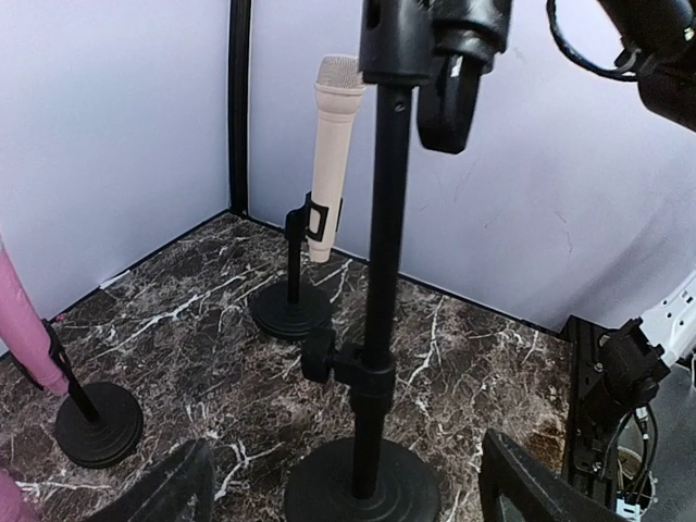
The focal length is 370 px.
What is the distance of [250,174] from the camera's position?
787mm

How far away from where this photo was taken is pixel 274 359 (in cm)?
46.2

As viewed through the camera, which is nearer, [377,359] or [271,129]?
[377,359]

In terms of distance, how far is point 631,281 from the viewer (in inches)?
19.56

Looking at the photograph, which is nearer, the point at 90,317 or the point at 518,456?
the point at 518,456

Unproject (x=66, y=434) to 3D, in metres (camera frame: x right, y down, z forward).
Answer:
(-0.298, 0.188, 0.303)

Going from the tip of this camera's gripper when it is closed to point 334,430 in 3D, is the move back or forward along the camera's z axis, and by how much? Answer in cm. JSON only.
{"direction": "forward", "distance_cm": 29.3}

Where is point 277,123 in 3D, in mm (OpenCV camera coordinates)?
(-120, -272, 691)

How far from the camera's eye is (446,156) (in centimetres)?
57.0

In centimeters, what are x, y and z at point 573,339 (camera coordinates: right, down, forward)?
(38.9, 12.8, 52.7)

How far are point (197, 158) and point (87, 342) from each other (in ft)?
1.318

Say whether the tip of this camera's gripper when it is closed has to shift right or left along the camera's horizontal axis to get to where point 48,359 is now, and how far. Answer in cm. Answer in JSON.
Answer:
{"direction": "left", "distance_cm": 21.2}

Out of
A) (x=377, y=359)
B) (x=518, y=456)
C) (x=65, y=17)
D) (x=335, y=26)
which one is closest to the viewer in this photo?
(x=518, y=456)

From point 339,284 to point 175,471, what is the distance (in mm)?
530

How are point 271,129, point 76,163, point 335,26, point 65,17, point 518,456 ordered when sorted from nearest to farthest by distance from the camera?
point 518,456 → point 65,17 → point 76,163 → point 335,26 → point 271,129

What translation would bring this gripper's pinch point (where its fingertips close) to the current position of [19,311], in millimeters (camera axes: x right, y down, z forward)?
(-200, -24, 77)

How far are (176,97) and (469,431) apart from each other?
2.221ft

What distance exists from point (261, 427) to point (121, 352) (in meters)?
0.222

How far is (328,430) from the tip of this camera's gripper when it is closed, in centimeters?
32.0

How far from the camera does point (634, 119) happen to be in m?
0.392

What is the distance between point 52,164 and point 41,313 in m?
0.233

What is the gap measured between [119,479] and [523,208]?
65.8 centimetres

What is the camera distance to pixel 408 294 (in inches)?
23.37

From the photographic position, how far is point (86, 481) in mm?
281

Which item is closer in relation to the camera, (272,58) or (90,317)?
(90,317)

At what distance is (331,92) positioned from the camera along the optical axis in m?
0.317

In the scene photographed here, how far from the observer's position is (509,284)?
0.618 metres
